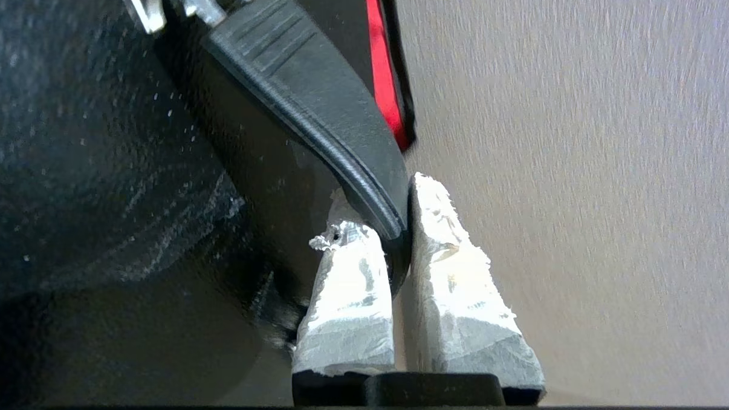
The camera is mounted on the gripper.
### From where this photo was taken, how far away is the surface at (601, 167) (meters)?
Approximately 0.252 m.

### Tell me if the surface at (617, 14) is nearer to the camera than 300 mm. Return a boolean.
true

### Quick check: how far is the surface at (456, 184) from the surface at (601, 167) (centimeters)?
That's roughly 9.6 cm.

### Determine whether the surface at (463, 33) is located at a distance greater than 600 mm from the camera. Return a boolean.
false

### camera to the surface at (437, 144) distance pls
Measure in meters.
0.289 m.

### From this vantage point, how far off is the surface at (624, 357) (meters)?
Roughly 0.331 m.

